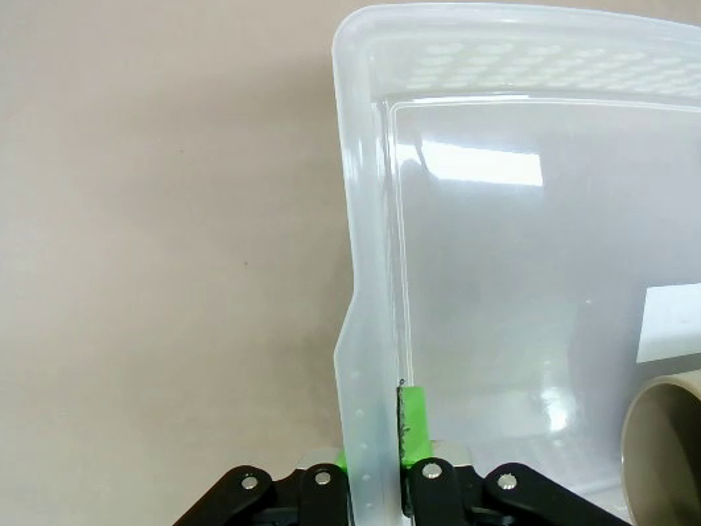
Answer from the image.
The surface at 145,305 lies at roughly 0.202 metres from the camera.
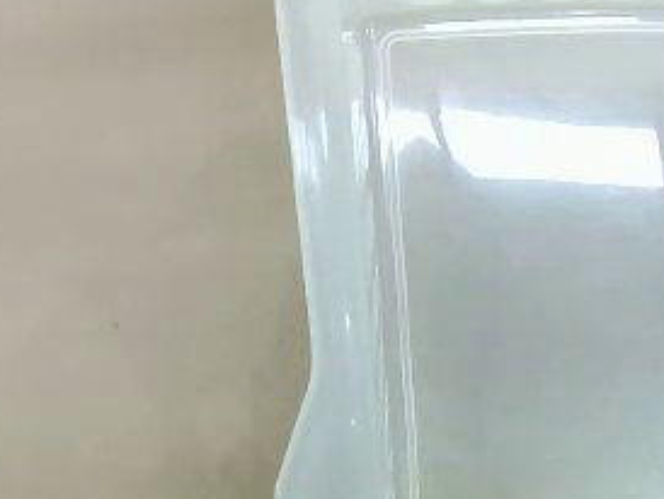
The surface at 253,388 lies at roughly 0.192 metres from the camera.
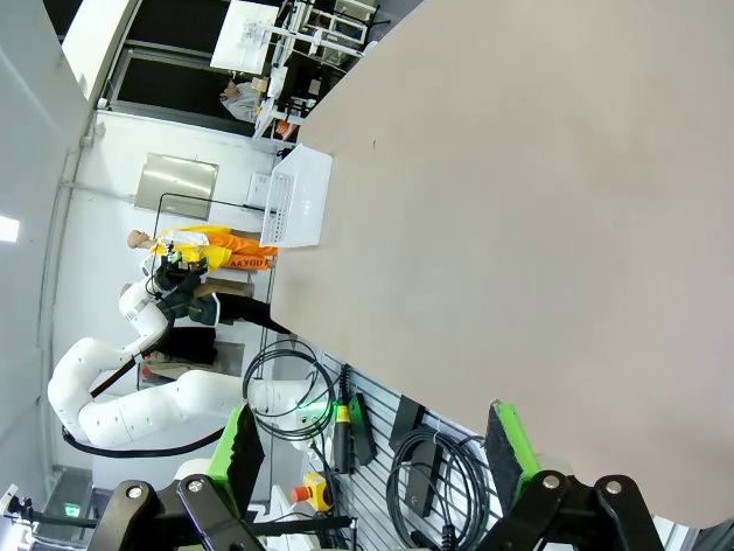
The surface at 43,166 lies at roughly 2.814 metres from the camera.
